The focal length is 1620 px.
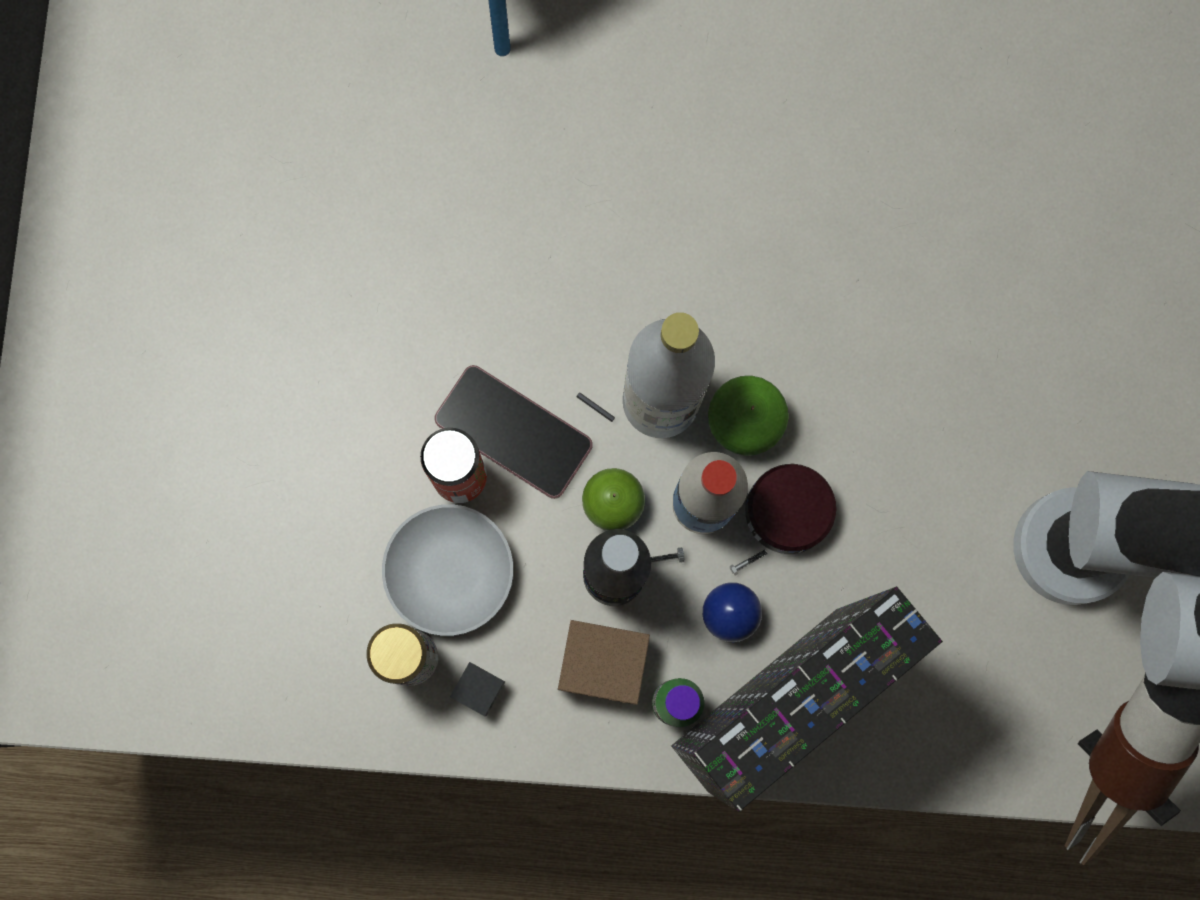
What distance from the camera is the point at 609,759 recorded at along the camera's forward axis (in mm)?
1548

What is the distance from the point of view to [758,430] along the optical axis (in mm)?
1533

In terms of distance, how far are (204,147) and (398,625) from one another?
0.549 meters

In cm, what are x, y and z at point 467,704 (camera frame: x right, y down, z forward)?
(-12.4, 23.8, 151.7)

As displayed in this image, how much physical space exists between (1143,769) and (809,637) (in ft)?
1.045

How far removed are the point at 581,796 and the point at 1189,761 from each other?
1.129m

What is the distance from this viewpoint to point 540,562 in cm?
157.7

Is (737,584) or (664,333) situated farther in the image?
(737,584)

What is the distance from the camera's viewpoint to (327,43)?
1656 mm

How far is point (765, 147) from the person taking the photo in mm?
1646

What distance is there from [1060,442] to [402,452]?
64.8cm

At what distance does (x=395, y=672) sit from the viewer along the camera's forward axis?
1.425 metres

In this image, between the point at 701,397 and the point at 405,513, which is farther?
the point at 405,513

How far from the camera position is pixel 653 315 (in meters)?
1.617

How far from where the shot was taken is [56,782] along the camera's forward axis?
2278 mm

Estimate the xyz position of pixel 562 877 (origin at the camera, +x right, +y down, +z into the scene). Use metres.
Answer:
(-0.052, 0.597, 2.268)

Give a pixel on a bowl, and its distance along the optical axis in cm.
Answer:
(447, 569), 157.0 cm

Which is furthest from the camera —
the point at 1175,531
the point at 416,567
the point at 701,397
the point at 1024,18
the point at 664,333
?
the point at 1024,18
